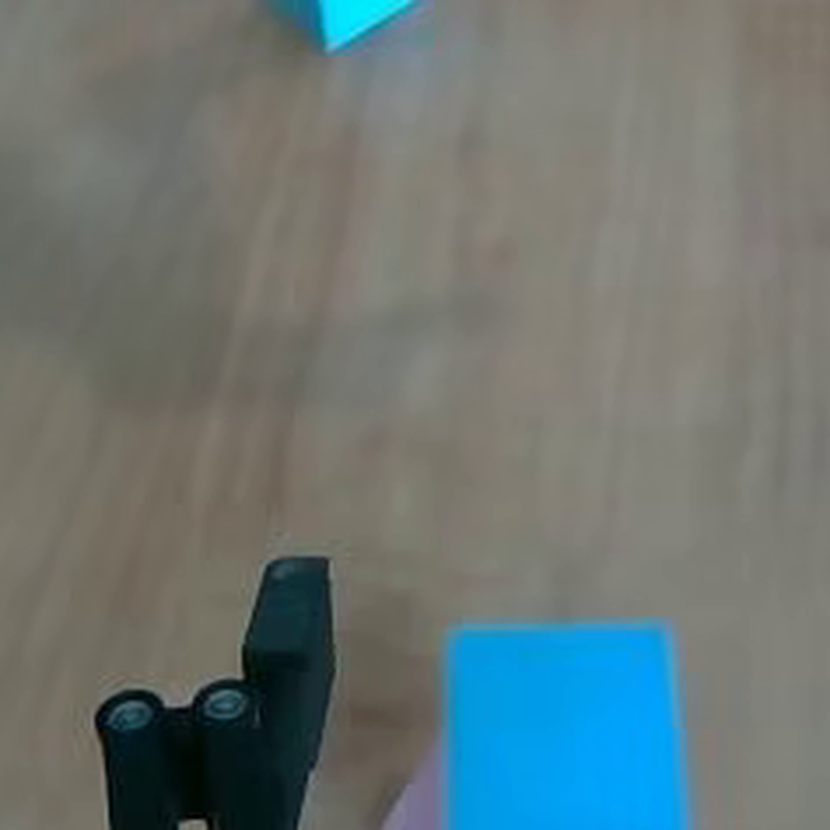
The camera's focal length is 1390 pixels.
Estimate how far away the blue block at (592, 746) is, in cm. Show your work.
Actual span ≈ 3.2 cm
Endpoints: (440, 750), (682, 745)
Apparent span = sqrt((682 - 440)^2 + (750 - 745)^2) = 242 px
Distance from the camera = focal length * actual span / apparent span = 1390 * 3.2 / 242 = 18.4 cm
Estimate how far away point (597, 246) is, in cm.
30.5
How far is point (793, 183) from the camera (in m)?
0.315
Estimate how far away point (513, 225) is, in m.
0.309
